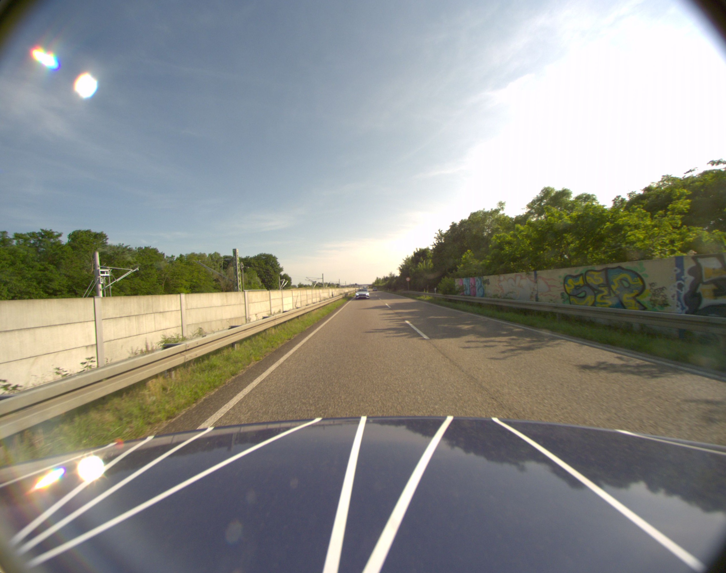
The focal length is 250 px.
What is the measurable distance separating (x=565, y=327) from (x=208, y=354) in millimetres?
9316

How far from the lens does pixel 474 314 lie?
42.0ft

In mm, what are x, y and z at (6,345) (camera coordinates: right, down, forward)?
(-11557, 1811, 8243)

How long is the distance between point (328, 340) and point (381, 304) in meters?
13.4

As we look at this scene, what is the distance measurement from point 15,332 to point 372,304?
59.6 feet

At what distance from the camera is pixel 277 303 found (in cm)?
3325

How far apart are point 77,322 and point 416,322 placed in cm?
1380

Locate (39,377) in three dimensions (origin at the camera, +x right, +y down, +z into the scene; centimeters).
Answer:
(-1149, 310, 903)

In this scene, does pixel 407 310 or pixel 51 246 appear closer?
pixel 407 310

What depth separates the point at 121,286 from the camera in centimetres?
4634

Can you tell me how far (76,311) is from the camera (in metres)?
10.3

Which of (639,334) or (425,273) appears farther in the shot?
(425,273)

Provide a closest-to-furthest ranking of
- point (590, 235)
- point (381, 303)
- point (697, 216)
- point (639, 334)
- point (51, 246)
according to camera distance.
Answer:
point (639, 334) → point (590, 235) → point (697, 216) → point (381, 303) → point (51, 246)

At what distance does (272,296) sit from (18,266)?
3486 centimetres

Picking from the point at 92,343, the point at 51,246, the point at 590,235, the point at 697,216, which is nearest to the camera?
the point at 590,235

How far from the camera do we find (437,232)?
40.6m

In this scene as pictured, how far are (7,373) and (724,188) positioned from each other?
103 feet

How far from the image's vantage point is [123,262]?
47.7 meters

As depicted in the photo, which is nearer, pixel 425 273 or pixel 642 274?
pixel 642 274

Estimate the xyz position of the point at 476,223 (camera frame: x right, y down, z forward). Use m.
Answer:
(16.91, -9.99, 38.44)

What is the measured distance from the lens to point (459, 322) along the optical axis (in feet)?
33.3

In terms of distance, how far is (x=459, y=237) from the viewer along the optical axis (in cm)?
4498

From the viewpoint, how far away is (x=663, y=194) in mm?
16441
